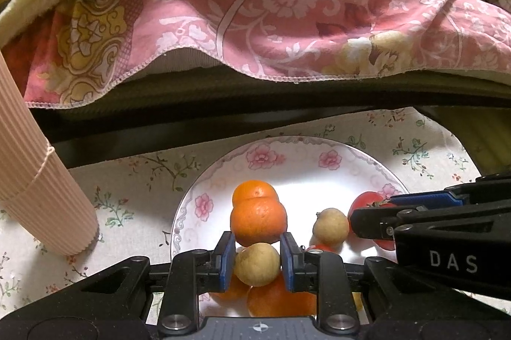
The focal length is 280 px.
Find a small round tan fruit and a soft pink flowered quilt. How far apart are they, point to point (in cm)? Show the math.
Small round tan fruit: pixel (256, 264), depth ~ 14.5 cm
Soft pink flowered quilt: pixel (298, 19), depth ~ 18.4 cm
Gap in the image plane ~ 16.6 cm
Depth gap = 18.4 - 14.5 = 3.9 cm
Total distance = sqrt(gap in the image plane**2 + depth gap**2) = sqrt(16.6**2 + 3.9**2) = 17.1 cm
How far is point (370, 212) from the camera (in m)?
0.15
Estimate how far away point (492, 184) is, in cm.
11.5
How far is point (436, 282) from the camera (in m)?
0.07
